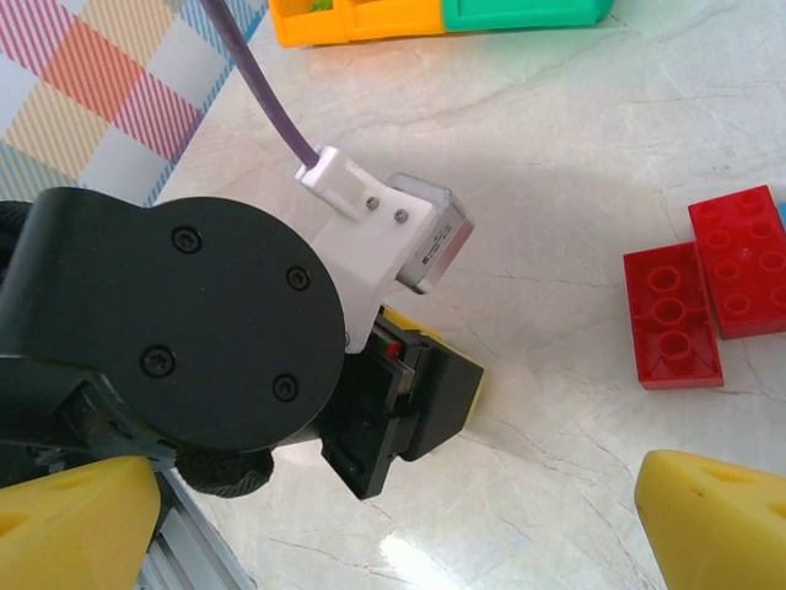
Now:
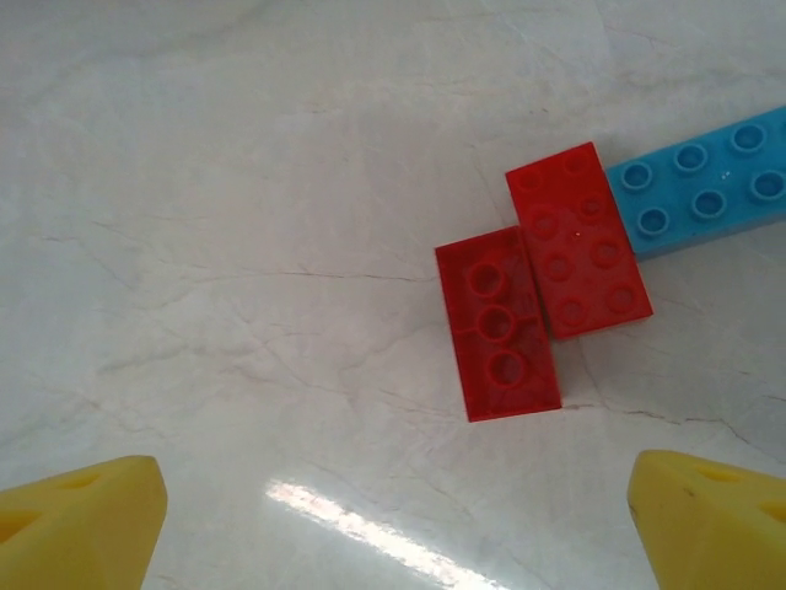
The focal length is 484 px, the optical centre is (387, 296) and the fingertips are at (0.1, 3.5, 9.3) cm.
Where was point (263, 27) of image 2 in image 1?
[497, 105]
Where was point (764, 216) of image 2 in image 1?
out of view
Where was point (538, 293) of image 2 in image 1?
[708, 291]
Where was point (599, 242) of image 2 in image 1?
[766, 255]
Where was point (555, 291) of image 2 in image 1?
[724, 290]
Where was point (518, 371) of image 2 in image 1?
[686, 348]
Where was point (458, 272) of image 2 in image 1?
[641, 272]
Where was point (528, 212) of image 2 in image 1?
[706, 232]
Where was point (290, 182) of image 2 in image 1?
[504, 212]
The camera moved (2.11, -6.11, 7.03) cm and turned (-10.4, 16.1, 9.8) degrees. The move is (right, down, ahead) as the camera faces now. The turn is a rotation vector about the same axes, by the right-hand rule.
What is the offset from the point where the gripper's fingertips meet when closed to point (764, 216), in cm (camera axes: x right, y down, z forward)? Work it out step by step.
Same point in image 1: out of view, so can't triangulate
Depth by eye ≈ 14.5 cm
Right of the camera ≈ 11.5 cm
Down from the camera ≈ -2.4 cm
Offset = (right, down, depth) - fingertips = (11.5, -2.4, 14.5) - (0.1, 3.5, 9.3) = (11.4, -5.9, 5.2) cm
If I closed now, would that point be between the fingertips? no
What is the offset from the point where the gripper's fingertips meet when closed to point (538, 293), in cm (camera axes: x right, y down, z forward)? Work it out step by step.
Same point in image 1: (708, 291)
Lens distortion: small
With the camera's turn undone = (708, 291) rotated by (10.4, -16.1, -9.8) degrees = (533, 170)
Shift in y = 170 - 293 = -123 px
Pixels from centre = 170 - 296 = -126 px
Depth = (focal length * move down - pixels from centre * move ahead) / shift = (484 * (-6.11) - (-126) * 7.03) / (-123) = (-2957.24 - (-885.78)) / (-123) = -2071.46 / (-123) = 16.8 cm
Right of the camera = (x - centre x) * depth / focal length = (538 - 387) * 16.8 / 484 = 5.2 cm
Down from the camera = (y - centre y) * depth / focal length = (293 - 296) * 16.8 / 484 = -0.1 cm
Offset = (right, down, depth) - fingertips = (5.2, -0.1, 16.8) - (0.1, 3.5, 9.3) = (5.1, -3.6, 7.5) cm
If I closed now, would that point be between the fingertips? no
